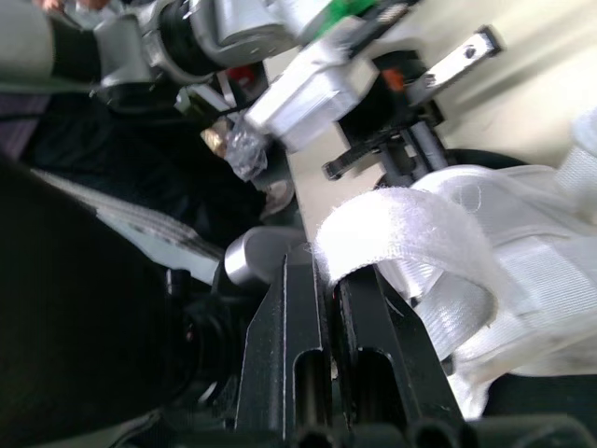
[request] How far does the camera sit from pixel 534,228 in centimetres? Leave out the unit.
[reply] 15.4
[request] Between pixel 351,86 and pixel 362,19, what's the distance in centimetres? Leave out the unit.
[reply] 2.8
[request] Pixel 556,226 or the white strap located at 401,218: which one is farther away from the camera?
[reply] pixel 556,226
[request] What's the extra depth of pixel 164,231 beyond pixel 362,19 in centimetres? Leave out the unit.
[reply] 65.6
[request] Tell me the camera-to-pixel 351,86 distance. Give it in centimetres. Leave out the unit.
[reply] 14.1
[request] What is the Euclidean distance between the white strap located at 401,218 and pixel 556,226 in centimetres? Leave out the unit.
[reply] 12.1
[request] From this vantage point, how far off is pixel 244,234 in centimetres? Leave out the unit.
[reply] 44.5
